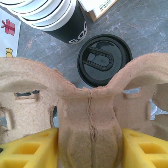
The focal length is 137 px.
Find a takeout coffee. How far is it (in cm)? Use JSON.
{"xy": [104, 65], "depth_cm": 20.8}
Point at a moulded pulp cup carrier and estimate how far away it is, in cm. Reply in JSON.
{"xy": [91, 105], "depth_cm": 7.4}
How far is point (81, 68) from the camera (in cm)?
21.3
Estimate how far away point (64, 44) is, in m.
0.306
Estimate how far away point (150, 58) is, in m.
0.074
